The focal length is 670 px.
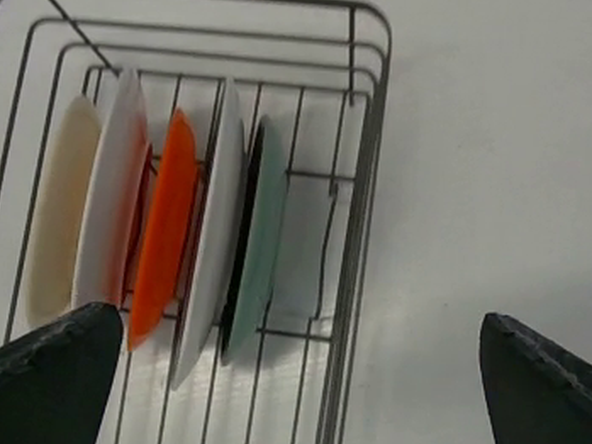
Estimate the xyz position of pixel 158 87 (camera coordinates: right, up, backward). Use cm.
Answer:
(-10.2, 10.0, -50.4)

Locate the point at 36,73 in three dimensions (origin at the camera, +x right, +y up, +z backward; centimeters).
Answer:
(-20.0, 11.4, -52.5)

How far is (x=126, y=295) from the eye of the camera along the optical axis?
15.89 inches

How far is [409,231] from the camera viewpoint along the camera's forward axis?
457mm

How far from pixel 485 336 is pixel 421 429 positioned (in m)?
0.318

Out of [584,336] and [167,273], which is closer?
[167,273]

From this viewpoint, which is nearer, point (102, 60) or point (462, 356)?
point (462, 356)

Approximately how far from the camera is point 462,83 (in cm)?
46.7

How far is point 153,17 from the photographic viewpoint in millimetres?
516

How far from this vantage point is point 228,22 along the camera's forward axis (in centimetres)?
50.5

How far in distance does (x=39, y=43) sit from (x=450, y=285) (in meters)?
0.363

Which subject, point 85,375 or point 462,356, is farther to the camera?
point 462,356

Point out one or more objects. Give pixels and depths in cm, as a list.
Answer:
- dish rack (340,260): 46.2 cm

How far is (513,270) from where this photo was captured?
44.1 centimetres

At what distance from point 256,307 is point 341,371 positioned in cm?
8.4

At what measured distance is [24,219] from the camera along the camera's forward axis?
1.661 ft

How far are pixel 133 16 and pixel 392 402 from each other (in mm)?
345

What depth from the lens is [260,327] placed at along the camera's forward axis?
0.461 meters
